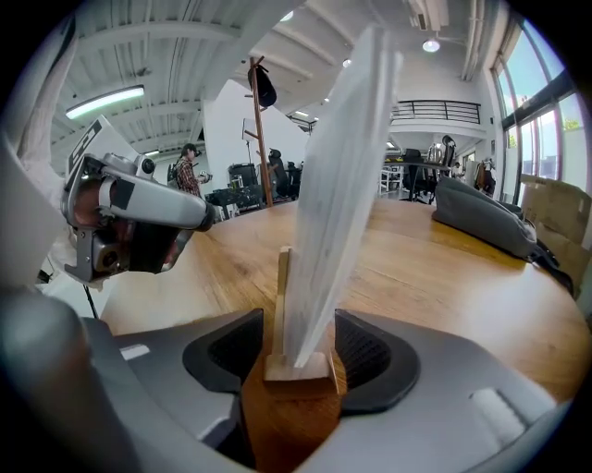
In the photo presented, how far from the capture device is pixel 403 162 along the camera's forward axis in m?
1.14

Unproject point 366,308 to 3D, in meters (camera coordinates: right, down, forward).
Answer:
(0.071, 0.069, 0.123)

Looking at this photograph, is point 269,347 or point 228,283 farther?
point 228,283

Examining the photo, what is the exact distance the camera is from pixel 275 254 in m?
0.24

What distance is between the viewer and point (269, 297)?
0.15 metres

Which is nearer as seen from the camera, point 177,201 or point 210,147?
point 177,201

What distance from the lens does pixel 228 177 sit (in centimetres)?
254.5

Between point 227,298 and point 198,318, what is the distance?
41mm

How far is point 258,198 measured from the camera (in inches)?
60.93

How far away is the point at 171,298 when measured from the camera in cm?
15.1

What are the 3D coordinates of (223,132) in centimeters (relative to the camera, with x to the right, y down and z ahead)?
(-141.6, -210.2, 215.3)

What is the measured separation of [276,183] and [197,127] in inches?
110.82

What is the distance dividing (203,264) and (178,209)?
0.18m

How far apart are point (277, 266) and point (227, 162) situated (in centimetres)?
306.3

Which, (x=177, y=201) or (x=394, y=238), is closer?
(x=177, y=201)

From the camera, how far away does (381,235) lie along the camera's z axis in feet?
0.87

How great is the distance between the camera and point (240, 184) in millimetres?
1800
